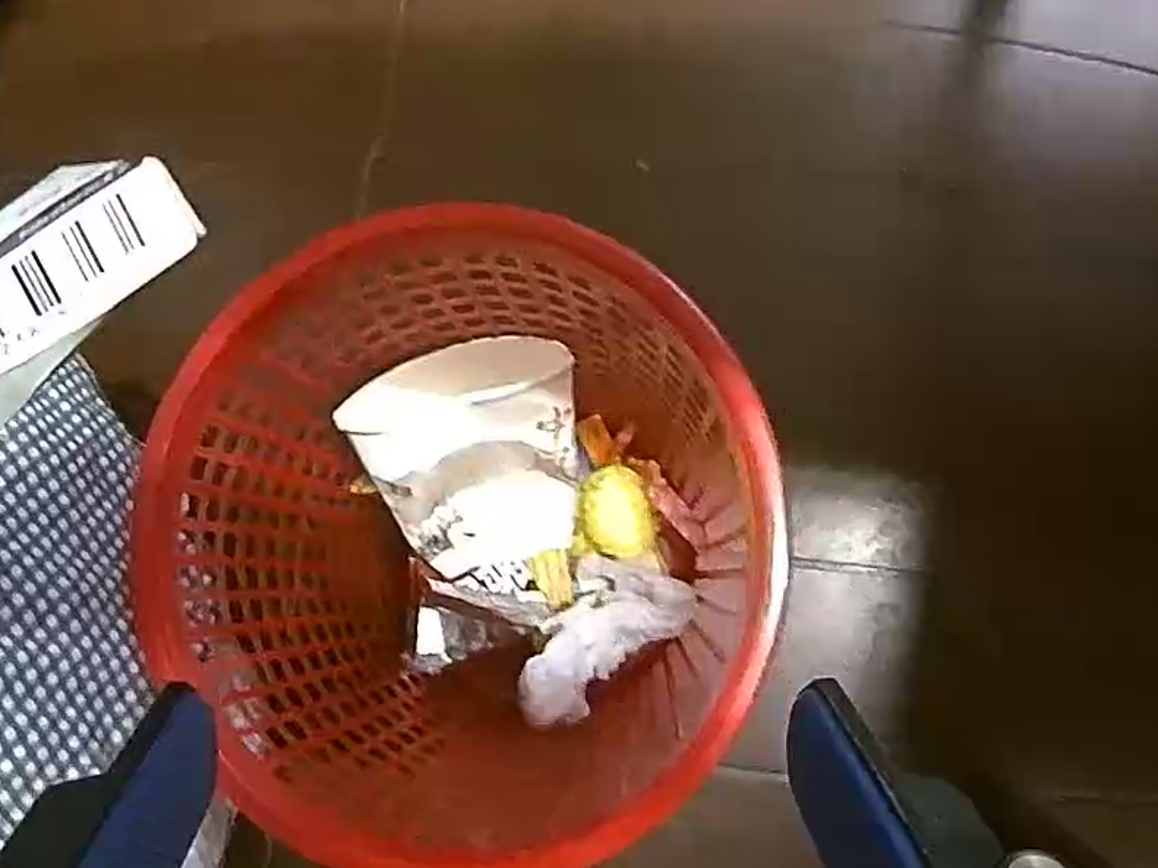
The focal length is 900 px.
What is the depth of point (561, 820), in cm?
25.6
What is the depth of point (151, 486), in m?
0.28
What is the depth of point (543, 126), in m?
0.47
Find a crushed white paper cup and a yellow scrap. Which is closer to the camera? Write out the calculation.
Crushed white paper cup: pixel (475, 416), depth ≈ 32.7 cm
Yellow scrap: pixel (621, 518), depth ≈ 36.3 cm
Depths: 32.7 < 36.3
Closer: crushed white paper cup
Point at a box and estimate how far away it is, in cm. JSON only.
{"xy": [18, 297], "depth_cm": 10.6}
